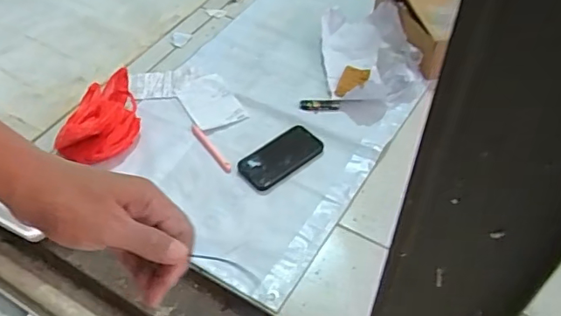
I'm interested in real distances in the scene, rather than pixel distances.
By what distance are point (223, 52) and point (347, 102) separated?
0.318 meters

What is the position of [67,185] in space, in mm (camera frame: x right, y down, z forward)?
(-144, 19, 361)

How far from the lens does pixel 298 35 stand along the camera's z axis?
4.005 ft

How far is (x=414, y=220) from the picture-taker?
378 millimetres

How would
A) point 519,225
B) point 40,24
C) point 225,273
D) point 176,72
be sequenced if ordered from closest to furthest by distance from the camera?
point 519,225 < point 225,273 < point 176,72 < point 40,24

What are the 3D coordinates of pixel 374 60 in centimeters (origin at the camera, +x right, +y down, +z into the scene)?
(20.0, -20.8, 113.7)

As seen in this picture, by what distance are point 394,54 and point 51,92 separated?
740mm

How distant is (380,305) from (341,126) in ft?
1.909

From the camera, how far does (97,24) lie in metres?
1.303

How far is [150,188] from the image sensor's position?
0.406 meters

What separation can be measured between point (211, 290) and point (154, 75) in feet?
1.785

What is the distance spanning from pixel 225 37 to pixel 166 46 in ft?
0.454

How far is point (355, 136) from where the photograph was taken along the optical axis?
1024 millimetres

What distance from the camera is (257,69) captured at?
3.857ft

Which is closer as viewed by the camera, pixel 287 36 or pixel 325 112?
pixel 325 112

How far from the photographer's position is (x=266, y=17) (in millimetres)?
1276

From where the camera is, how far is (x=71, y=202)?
0.360 m

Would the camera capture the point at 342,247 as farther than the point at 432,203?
Yes

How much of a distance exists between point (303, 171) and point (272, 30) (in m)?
0.429

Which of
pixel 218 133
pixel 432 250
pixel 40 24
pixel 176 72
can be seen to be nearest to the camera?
pixel 432 250

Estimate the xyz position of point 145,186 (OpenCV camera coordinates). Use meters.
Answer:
(-0.102, 0.021, 0.404)

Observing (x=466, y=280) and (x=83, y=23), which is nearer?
(x=466, y=280)

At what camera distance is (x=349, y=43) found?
1.165 meters
